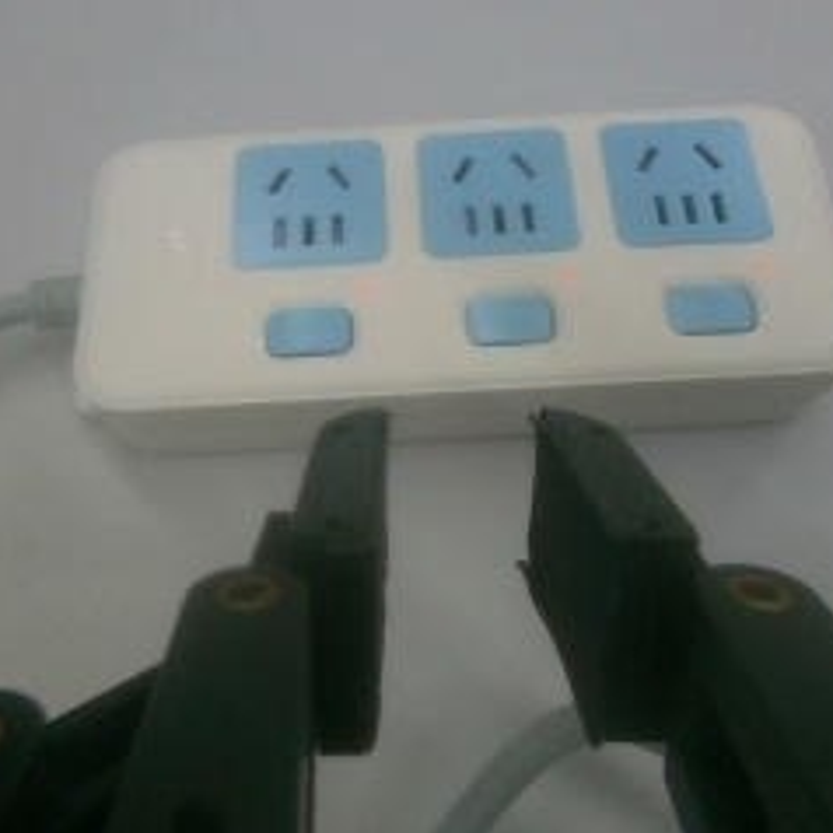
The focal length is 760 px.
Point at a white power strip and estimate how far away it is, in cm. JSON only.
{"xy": [477, 264], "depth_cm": 16.3}
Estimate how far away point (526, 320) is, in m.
0.158
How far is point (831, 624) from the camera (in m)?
0.066
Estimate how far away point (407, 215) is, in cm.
16.9
